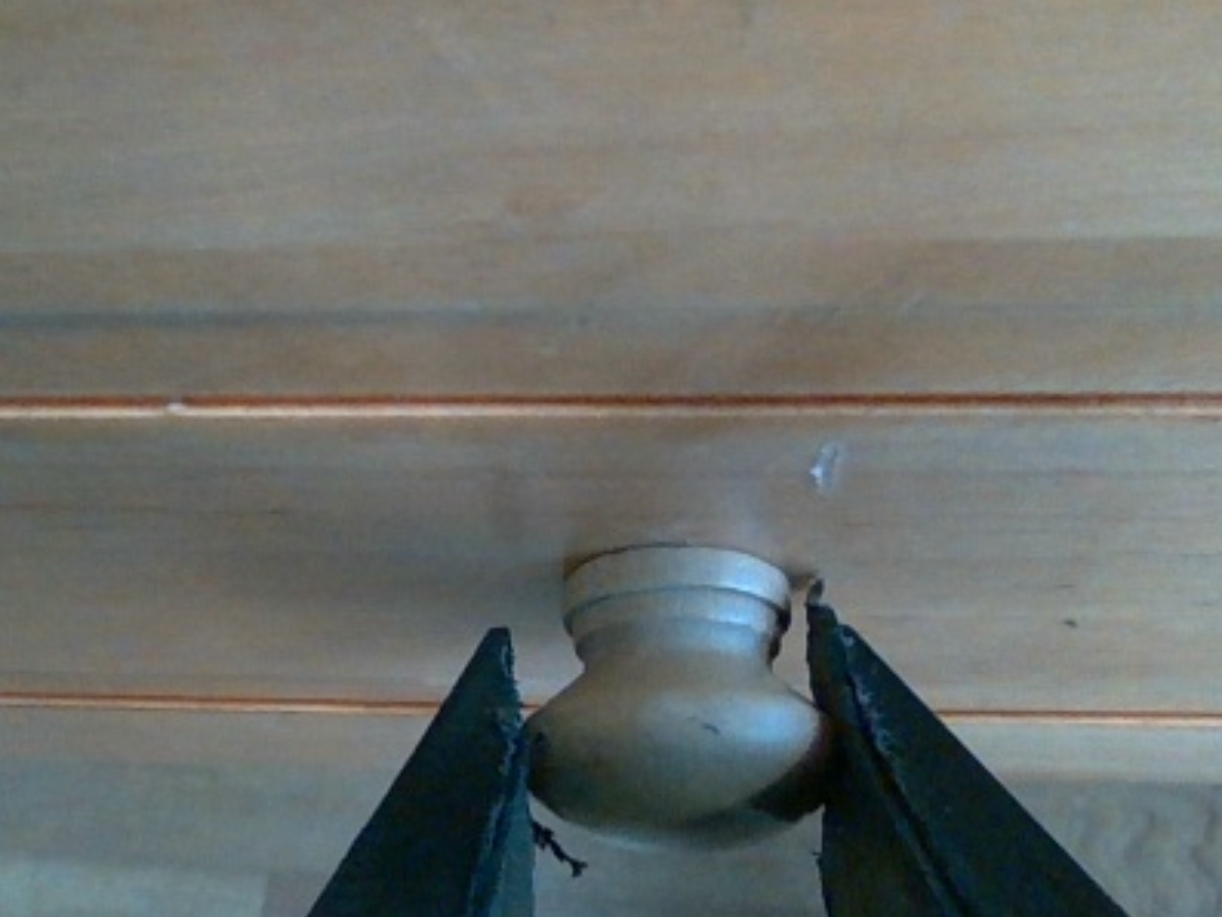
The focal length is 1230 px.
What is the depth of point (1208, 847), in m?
0.401
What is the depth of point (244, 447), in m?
0.079
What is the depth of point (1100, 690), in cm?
12.0
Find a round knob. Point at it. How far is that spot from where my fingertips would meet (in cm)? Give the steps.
Where the fingertips would meet: pixel (636, 668), depth ≈ 10.0 cm
Round knob: pixel (678, 746), depth ≈ 8.4 cm
Forward = object depth - fingertip depth = 8.4 - 10.0 = -1.6 cm
Right of the fingertips ≈ 0.2 cm
Down from the fingertips ≈ 0.2 cm
Distance = sqrt(forward^2 + right^2 + down^2) = sqrt((-1.6)^2 + 0.2^2 + 0.2^2) = 1.6 cm
